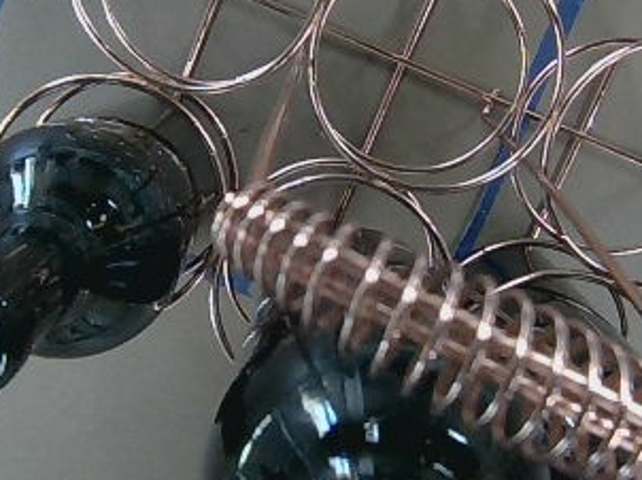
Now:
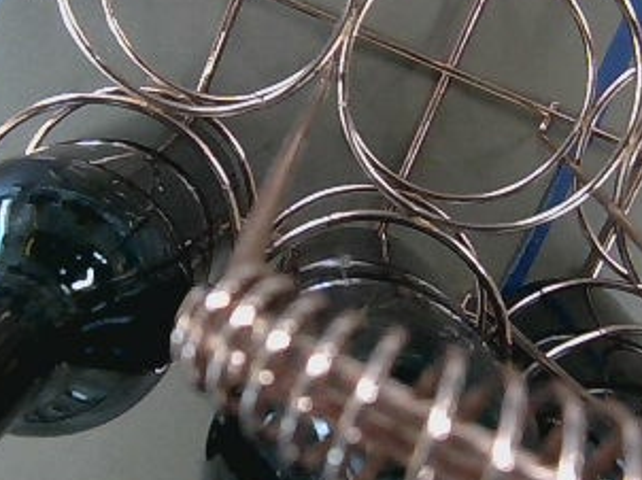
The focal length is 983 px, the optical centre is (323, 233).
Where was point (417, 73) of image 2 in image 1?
[376, 65]
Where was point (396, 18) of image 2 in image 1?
[358, 14]
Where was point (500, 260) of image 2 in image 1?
[452, 228]
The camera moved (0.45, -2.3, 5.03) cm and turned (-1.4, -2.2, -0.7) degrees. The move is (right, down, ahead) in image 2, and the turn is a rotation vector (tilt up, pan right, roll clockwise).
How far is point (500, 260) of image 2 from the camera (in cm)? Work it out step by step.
Match in image 1: (452, 228)
Lens distortion: small
With the camera's turn undone = (452, 228) rotated by (1.4, 2.2, 0.7) degrees = (491, 206)
Shift in y = 206 - 260 = -54 px
Pixels from centre = 206 - 233 = -27 px
Depth = (focal length · move down - pixels from centre · move ahead) / shift = (983 · (-2.3) - (-27) · 5.03) / (-54) = (-2260.9 - (-135.81)) / (-54) = -2125.09 / (-54) = 39.4 cm
